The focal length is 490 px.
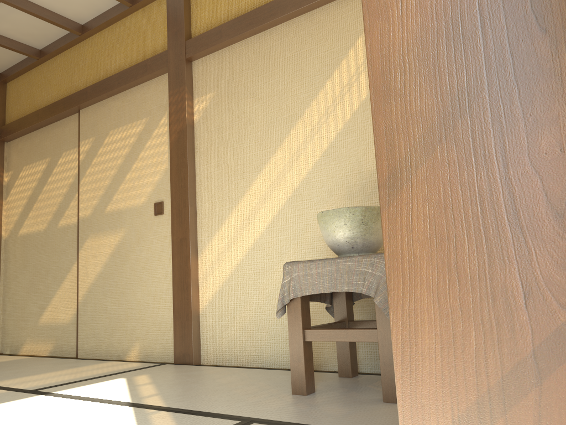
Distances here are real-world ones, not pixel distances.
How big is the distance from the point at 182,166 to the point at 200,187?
0.68ft

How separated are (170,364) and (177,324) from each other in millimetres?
274

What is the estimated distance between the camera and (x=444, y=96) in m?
0.44

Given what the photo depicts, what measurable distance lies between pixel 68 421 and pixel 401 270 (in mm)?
1934

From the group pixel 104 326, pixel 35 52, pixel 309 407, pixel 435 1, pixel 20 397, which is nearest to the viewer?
pixel 435 1

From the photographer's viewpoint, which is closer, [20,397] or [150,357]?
[20,397]

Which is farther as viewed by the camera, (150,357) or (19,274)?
(19,274)

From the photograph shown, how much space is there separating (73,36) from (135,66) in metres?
1.05

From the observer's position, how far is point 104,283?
13.5ft

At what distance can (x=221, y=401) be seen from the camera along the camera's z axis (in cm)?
214

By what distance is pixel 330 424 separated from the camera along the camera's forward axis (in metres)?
1.68

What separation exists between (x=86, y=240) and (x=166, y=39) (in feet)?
6.09

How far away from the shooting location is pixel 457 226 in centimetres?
42

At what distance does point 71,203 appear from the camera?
4.53 m

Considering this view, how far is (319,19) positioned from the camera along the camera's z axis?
122 inches

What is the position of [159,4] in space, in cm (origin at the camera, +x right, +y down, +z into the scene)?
(-102, -171, 403)

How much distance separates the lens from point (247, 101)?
11.1 feet

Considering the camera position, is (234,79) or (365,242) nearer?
(365,242)

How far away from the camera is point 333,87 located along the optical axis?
2996mm

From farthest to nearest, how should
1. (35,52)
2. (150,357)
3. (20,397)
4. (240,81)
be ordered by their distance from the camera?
1. (35,52)
2. (150,357)
3. (240,81)
4. (20,397)

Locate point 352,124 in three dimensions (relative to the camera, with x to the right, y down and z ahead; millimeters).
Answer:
(410, -521, 2898)

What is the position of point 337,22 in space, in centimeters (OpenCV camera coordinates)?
(34, -117, 302)

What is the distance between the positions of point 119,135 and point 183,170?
0.97 meters
